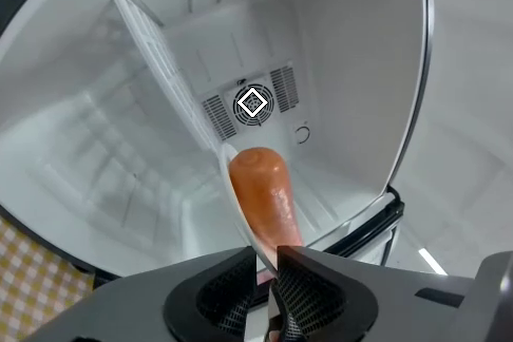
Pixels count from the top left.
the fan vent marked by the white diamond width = 0.08 metres.
